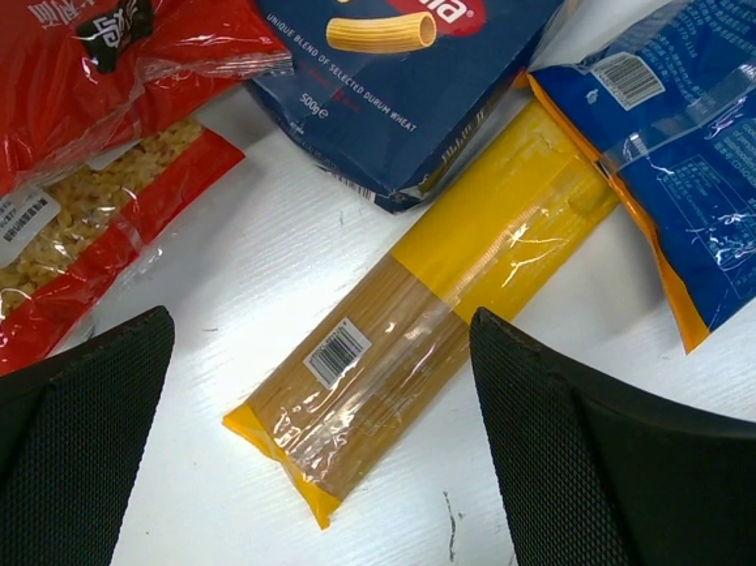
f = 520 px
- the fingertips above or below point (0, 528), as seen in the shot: above
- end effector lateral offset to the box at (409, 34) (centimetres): 4.3 right
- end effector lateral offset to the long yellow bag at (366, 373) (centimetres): 2.2 right
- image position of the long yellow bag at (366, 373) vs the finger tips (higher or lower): lower
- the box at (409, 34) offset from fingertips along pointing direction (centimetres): 18.8
